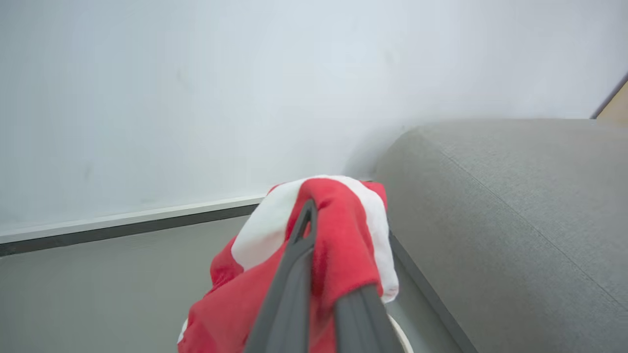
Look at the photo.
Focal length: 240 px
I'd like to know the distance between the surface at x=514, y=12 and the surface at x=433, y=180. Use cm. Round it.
53 cm
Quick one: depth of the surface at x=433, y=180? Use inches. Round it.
18 in
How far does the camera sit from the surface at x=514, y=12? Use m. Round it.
0.58 m
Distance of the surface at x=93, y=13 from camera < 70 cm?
yes
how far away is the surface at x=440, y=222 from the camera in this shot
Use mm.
449 mm
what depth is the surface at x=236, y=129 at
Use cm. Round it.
52 cm
